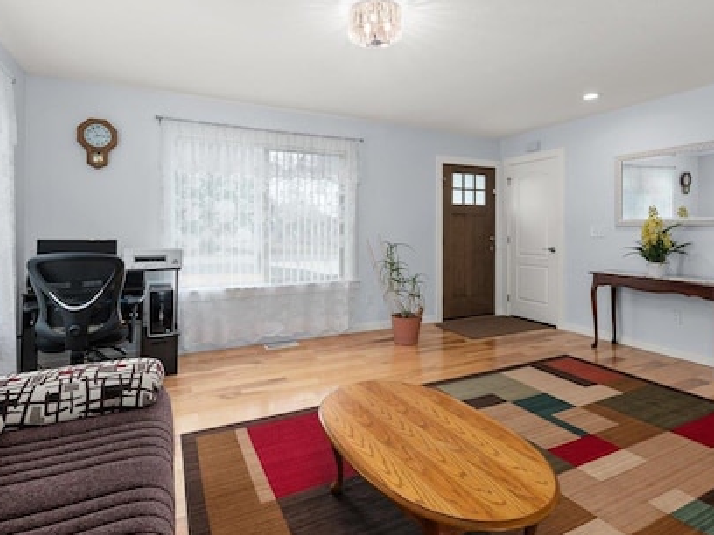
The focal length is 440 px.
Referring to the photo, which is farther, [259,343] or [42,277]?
[259,343]

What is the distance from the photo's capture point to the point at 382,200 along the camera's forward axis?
192 inches

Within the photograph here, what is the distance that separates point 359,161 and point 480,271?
7.06 feet

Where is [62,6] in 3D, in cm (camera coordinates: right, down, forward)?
(-158, -141, 228)

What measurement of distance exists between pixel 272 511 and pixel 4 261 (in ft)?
7.38

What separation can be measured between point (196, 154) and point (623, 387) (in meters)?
3.86

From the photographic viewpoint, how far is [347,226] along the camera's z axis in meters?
4.66

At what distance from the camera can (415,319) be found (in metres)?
4.29

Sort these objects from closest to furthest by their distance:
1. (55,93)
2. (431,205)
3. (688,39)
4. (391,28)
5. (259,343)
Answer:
(391,28), (688,39), (55,93), (259,343), (431,205)

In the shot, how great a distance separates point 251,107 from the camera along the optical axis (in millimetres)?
4125

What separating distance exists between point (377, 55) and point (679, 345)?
3.49m

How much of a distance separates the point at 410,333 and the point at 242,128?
251cm

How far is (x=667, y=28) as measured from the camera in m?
2.40

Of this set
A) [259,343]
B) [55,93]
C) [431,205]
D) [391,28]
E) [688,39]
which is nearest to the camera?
[391,28]

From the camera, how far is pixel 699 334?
3.65 m

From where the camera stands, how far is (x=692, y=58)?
284cm

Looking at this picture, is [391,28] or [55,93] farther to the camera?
[55,93]

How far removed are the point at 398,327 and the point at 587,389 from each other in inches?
68.1

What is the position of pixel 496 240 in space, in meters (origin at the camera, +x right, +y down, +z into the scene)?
(1.81, -0.38, 5.65)

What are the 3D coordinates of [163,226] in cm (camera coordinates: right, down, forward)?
(-168, -38, 386)

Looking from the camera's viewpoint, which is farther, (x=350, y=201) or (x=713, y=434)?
(x=350, y=201)

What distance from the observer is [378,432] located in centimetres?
173

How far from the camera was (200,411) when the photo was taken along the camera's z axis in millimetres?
2847
